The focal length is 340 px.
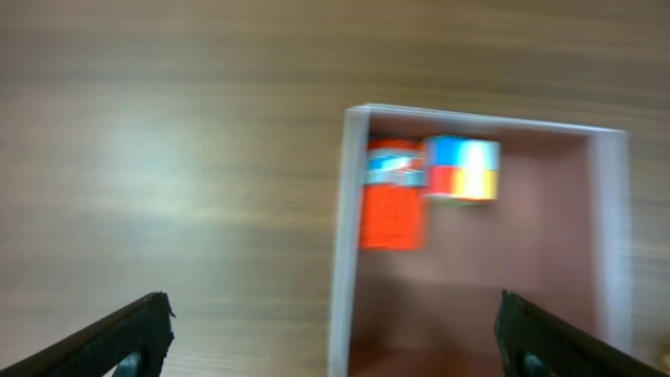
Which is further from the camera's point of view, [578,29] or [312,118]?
[578,29]

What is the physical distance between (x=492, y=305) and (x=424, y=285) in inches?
2.61

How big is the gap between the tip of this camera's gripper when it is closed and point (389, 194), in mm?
173

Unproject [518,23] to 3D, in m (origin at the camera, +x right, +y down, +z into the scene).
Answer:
(0.195, -0.177, 0.359)

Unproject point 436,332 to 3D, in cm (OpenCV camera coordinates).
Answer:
(9.1, 13.0, 30.8)

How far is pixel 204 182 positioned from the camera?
12.70 inches

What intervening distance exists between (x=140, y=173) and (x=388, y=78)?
0.852ft

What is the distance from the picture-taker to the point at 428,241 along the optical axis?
32.0cm

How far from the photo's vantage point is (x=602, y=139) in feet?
1.040

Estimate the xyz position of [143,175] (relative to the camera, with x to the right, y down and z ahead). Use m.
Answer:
(-0.182, -0.013, 0.321)

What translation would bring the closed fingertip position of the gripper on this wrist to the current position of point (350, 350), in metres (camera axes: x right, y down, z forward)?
(0.014, 0.112, 0.211)

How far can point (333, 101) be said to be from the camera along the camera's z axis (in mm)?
339

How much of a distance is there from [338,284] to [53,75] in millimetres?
346

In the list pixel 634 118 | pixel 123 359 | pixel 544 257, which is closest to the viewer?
pixel 123 359

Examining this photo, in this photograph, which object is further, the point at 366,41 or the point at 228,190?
the point at 366,41

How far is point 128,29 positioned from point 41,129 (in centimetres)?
12.9

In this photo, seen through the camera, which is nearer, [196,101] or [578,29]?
[196,101]

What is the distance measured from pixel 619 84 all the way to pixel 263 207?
0.389 meters

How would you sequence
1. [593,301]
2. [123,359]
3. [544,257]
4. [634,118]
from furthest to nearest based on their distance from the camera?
[634,118] > [544,257] > [593,301] > [123,359]

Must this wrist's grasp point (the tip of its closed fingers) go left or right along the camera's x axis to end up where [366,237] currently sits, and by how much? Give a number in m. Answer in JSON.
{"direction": "right", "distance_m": 0.025}

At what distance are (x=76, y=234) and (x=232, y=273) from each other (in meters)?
0.150

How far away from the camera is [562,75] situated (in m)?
0.352

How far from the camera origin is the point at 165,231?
12.39 inches

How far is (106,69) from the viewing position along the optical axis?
0.335m

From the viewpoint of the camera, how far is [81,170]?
1.051 ft

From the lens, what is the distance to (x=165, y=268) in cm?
31.0

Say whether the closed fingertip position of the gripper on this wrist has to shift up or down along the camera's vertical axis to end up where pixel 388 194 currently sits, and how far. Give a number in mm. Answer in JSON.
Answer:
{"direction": "up", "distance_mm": 30}
